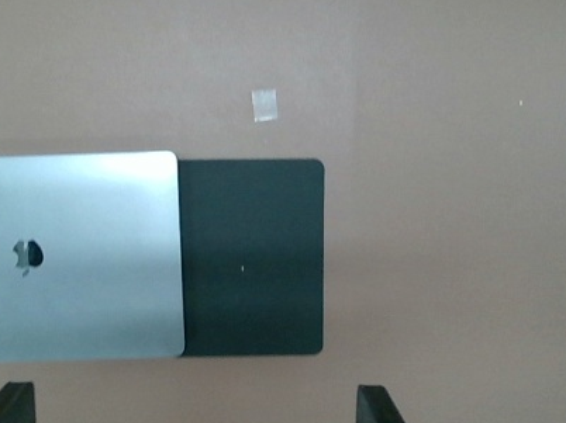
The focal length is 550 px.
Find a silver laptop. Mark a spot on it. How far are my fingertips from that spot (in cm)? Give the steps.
Where the fingertips would meet: at (196, 397), depth ≈ 16.4 cm
Silver laptop: at (37, 256), depth ≈ 54.8 cm
Forward = object depth - fingertip depth = 54.8 - 16.4 = 38.4 cm
Right of the fingertips ≈ -18.5 cm
Down from the fingertips ≈ 0.3 cm
Distance = √(forward² + right² + down²) = √(38.4² + (-18.5)² + 0.3²) = 42.6 cm
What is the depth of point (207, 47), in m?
0.547
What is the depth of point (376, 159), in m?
0.560
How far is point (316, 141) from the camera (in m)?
0.557
